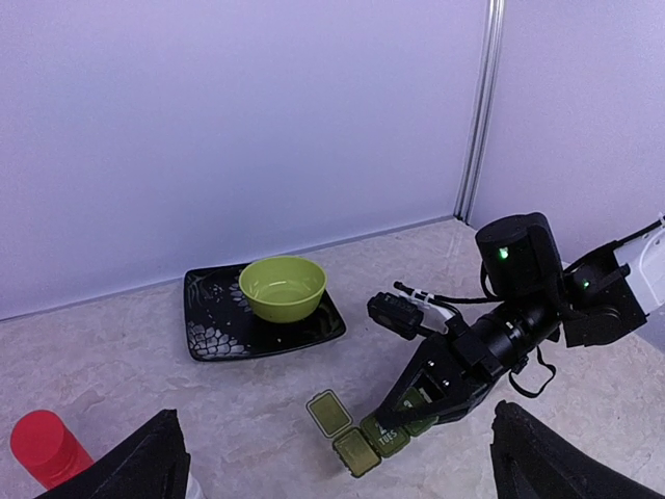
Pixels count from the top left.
[request] What's the horizontal offset of the lime green bowl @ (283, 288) from the tool tip in this view?
[reply] Laterally, the lime green bowl lies away from the gripper tips by 7.0 cm to the left.
[request] Side offset from my fingertips to the black tray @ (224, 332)?
[reply] The left/right gap between the gripper fingers and the black tray measures 13.7 cm to the left.
[request] The black tray — how far ahead of the fingertips along the approach axis?
[reply] Projected onto the approach axis, the distance from the fingertips to the black tray comes to 29.1 cm.
